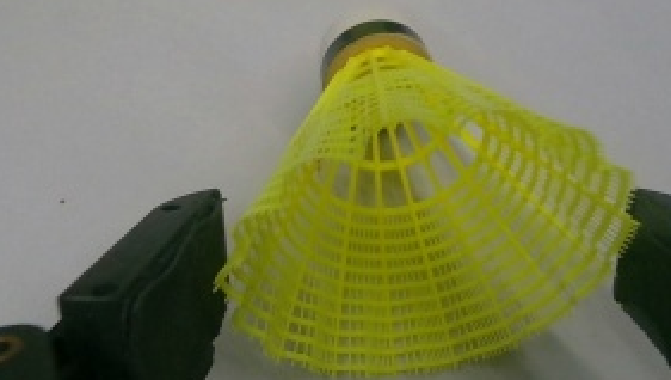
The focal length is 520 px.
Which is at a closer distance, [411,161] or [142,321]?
[142,321]

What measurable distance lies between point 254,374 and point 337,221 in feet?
0.112

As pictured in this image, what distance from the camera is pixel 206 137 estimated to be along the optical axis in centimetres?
13.0

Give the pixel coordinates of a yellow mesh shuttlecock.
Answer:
[421,221]

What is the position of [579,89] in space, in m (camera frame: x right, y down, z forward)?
(0.071, -0.029, 0.146)

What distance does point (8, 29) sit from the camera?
0.468 feet

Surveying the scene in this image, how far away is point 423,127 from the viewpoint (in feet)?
0.409

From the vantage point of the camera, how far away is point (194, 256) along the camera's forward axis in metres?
0.076

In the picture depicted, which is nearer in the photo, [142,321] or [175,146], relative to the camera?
[142,321]

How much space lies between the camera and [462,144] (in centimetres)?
12.7

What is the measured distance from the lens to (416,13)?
0.156 m

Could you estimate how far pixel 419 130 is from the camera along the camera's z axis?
0.125 metres

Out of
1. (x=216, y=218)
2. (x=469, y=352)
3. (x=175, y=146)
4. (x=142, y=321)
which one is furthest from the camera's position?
(x=175, y=146)

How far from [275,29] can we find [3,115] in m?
0.071

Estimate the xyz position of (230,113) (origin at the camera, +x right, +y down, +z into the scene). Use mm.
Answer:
(-26, -19, 134)

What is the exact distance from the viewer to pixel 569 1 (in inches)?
6.48

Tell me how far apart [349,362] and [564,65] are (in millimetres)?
107

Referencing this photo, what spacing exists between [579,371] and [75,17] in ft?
0.506
